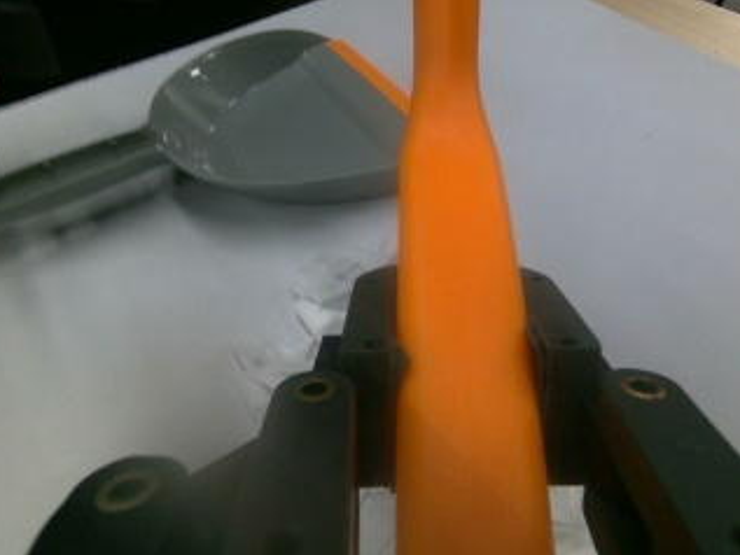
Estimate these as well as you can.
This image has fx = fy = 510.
For pixel (729, 434) versus the brush at (454, 173), the deeper object is pixel (729, 434).
The depth at pixel (47, 329) is 25 centimeters.
Along the camera's viewing axis, pixel (731, 280) is 21 centimeters out.
Of the pair pixel (484, 476) and pixel (22, 528), the one farther out is pixel (22, 528).
